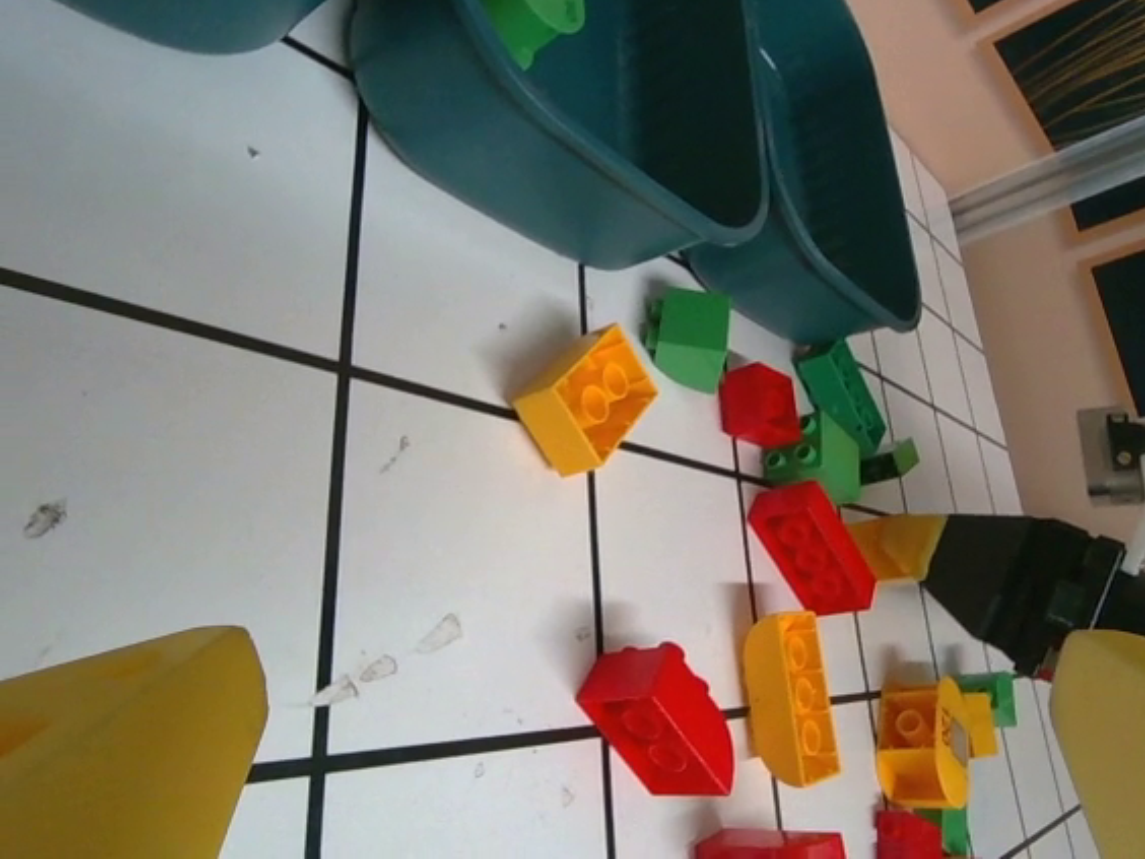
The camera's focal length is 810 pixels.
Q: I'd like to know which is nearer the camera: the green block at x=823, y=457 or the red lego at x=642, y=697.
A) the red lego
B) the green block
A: A
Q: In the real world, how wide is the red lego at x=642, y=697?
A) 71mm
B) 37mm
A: B
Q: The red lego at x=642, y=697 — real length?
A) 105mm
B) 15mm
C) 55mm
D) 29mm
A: C
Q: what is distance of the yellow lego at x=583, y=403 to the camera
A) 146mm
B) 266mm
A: B
